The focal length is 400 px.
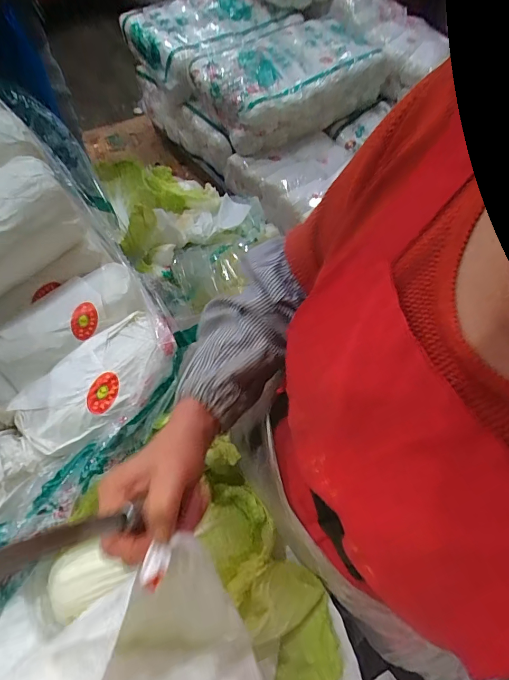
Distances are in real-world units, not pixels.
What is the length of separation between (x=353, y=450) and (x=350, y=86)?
5.362 feet

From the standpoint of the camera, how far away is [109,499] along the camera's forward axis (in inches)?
11.63

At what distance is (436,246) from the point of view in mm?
223

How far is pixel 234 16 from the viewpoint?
162.3 cm

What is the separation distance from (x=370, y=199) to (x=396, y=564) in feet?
0.755

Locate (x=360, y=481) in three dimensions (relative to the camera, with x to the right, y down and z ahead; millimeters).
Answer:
(69, 91, 260)

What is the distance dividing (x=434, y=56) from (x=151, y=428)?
6.153 feet

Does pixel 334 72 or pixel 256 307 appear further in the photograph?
pixel 334 72

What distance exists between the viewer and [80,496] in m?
0.407

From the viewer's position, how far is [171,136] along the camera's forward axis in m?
1.859

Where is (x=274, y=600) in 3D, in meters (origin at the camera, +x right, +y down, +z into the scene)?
(0.021, 0.271, 0.420)

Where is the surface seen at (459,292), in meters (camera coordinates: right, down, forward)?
(0.108, -0.025, 0.213)

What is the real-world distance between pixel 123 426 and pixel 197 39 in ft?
5.468

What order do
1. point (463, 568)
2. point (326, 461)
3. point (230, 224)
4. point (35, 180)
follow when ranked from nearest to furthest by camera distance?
point (463, 568)
point (326, 461)
point (35, 180)
point (230, 224)

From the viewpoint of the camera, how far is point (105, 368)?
457 millimetres

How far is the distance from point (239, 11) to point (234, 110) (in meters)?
0.575

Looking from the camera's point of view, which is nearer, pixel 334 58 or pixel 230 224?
pixel 230 224

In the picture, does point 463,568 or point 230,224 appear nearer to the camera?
point 463,568

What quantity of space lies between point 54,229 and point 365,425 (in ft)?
1.360

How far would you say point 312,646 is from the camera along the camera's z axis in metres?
0.416

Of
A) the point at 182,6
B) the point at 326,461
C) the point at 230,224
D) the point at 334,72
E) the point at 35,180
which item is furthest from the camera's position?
the point at 182,6

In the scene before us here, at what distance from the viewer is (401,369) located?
22.0 cm

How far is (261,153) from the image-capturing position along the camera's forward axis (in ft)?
4.919
